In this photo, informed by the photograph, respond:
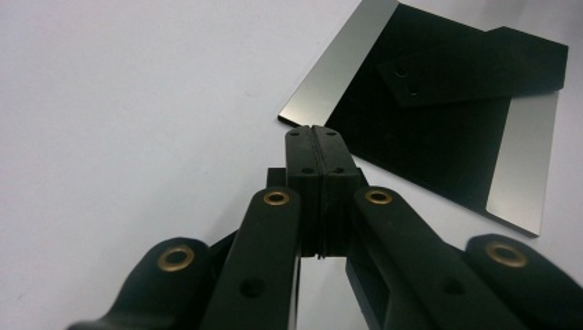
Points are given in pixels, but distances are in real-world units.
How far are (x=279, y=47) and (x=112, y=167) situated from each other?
14.4cm

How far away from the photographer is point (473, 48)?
0.752 feet

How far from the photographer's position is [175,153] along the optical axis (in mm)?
178

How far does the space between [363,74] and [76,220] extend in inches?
7.85

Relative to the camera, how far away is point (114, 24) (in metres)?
0.236

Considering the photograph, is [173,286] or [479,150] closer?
[173,286]

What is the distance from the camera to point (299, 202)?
76 mm

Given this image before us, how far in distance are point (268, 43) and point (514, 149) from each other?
18.7cm

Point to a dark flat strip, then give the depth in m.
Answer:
(475, 65), 0.221 m

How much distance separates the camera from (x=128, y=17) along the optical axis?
0.241m

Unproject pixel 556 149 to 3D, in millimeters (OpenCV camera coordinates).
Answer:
(172, -10, 193)

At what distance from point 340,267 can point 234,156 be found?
0.087 metres

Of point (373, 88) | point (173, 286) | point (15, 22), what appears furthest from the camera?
point (15, 22)

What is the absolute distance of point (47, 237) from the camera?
0.150 m

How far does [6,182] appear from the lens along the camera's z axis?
0.164 meters

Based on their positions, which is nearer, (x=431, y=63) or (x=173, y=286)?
(x=173, y=286)

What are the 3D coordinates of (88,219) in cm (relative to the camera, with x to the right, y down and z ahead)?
(-10.7, 2.8, 15.5)

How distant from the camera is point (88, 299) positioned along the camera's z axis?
13.7cm
